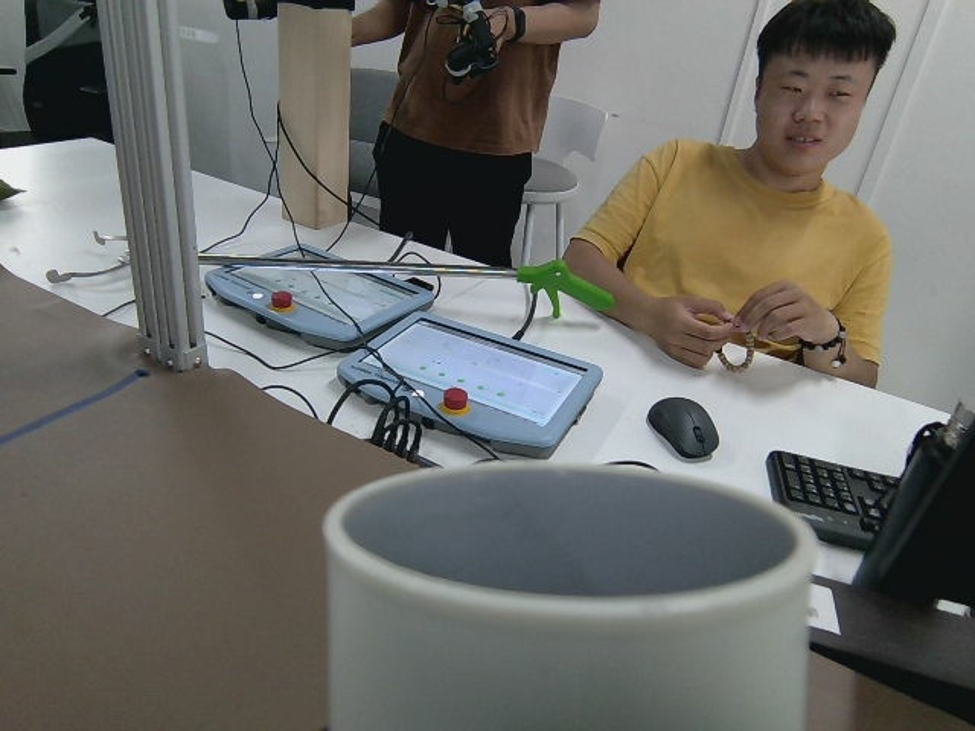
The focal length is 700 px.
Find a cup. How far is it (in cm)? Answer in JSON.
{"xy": [607, 590], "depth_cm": 15.8}
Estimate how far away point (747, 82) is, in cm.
210.1
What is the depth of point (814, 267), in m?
1.208
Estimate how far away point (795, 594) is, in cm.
11.2
